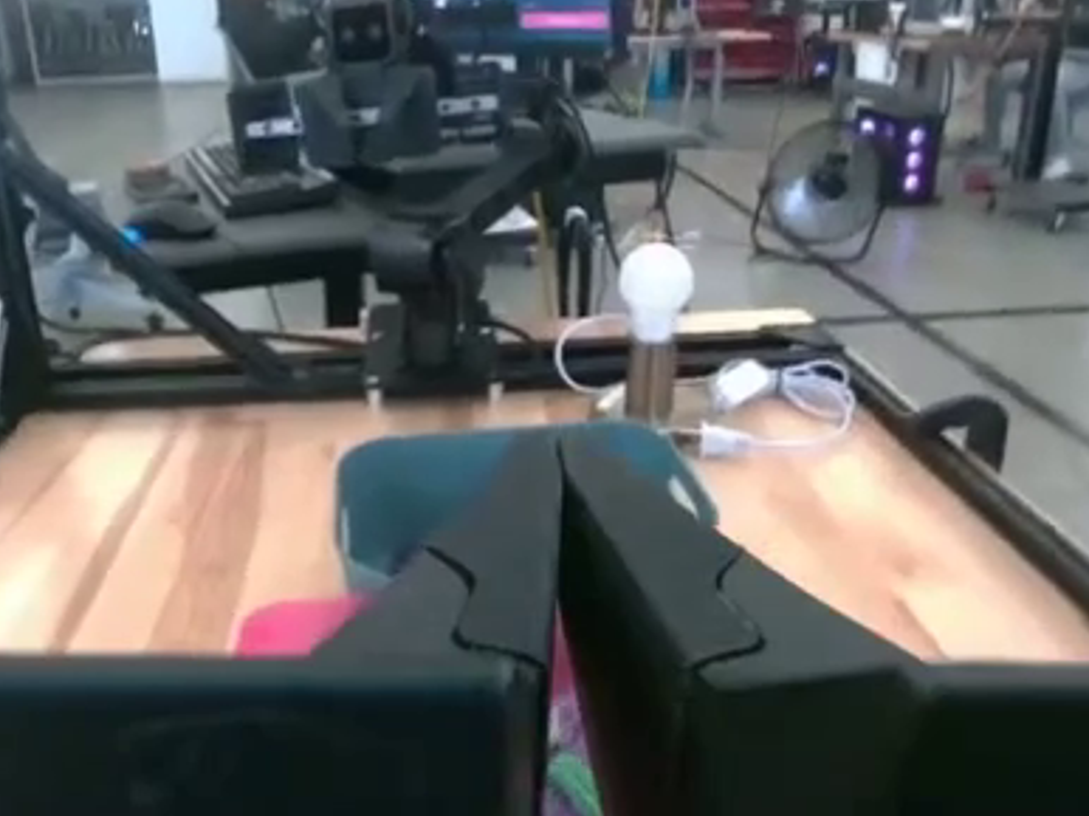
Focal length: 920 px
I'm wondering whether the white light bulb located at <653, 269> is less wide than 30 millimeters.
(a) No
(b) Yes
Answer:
a
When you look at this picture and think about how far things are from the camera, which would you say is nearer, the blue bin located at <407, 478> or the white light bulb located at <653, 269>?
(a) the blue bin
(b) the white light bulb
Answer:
a
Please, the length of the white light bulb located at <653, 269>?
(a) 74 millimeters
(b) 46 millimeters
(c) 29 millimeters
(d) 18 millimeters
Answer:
a
